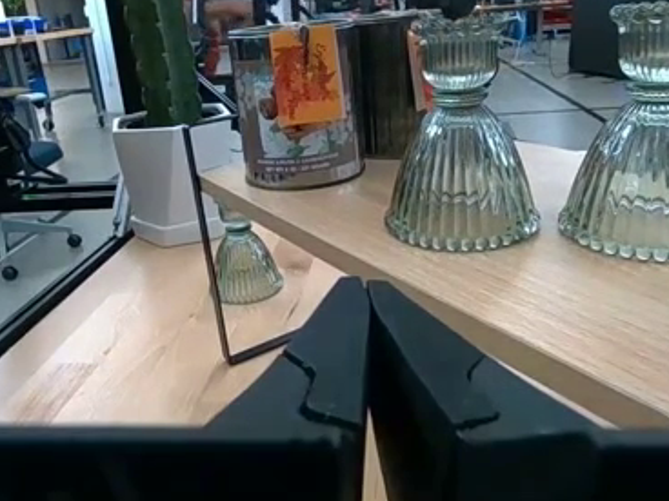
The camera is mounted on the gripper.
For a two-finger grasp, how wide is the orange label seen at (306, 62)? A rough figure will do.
0.03 metres.
